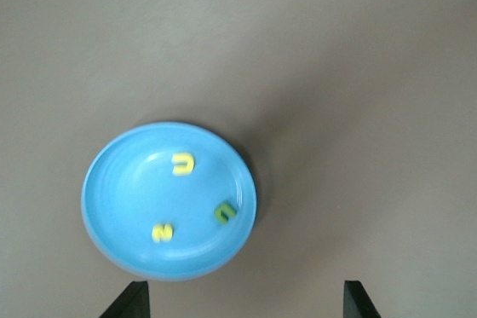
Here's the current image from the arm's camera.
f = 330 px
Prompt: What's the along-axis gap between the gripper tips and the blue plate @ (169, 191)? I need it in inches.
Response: 9.3 inches

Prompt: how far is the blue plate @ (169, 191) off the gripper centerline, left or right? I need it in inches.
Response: 4.3 inches to the left

